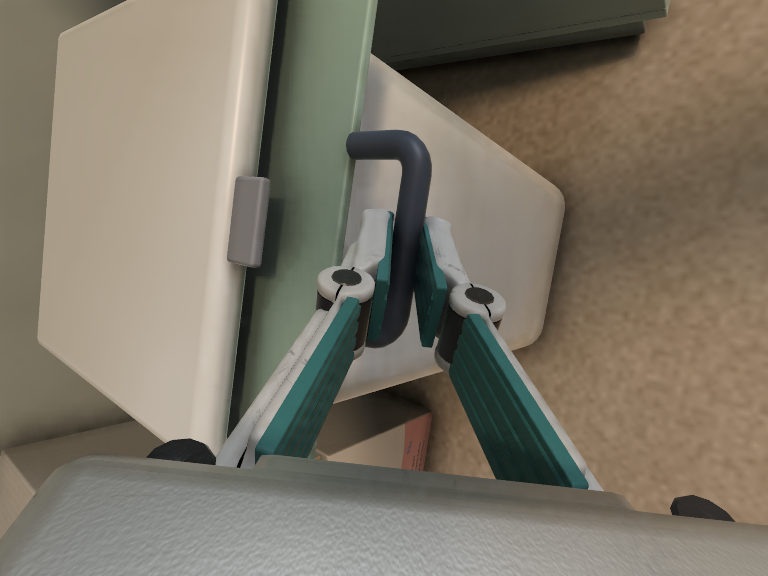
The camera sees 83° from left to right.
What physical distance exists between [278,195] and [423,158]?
8.5 cm

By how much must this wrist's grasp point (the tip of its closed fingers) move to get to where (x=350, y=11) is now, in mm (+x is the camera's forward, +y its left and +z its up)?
(18, 22, 109)

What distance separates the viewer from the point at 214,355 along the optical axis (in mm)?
205

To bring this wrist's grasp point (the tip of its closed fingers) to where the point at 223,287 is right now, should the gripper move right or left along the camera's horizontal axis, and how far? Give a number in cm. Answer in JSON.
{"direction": "left", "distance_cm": 8.3}

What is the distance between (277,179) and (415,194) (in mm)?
86

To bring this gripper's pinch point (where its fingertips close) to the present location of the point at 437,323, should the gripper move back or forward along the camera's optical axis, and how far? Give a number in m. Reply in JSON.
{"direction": "back", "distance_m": 0.034}

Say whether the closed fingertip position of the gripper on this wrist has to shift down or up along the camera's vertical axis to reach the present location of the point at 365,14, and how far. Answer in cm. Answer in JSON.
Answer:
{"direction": "up", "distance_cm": 10.5}

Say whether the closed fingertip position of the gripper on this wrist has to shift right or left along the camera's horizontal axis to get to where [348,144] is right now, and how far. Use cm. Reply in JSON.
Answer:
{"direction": "left", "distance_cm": 2.3}

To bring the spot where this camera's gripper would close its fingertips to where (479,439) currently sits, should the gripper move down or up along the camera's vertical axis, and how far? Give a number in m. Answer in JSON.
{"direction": "down", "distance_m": 0.051}

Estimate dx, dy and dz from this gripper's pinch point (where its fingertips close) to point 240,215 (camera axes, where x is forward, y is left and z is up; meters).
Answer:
(0.023, 0.073, 0.020)

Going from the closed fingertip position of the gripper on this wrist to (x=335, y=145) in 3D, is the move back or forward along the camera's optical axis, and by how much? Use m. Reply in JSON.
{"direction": "forward", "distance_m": 0.023}

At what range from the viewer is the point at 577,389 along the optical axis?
0.61 metres

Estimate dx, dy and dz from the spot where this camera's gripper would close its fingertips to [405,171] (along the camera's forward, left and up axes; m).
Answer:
(-0.004, -0.001, 0.033)

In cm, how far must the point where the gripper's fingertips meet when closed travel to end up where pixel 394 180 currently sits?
13.2

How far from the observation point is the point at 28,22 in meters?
0.45

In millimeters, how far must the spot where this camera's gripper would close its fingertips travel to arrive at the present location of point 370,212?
22

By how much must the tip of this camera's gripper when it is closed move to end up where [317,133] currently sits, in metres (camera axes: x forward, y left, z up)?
(0.029, 0.039, 0.060)

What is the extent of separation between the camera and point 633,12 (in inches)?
19.22

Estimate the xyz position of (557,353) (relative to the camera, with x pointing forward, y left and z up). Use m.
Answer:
(0.623, -0.251, -0.095)

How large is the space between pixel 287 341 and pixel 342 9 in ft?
0.51
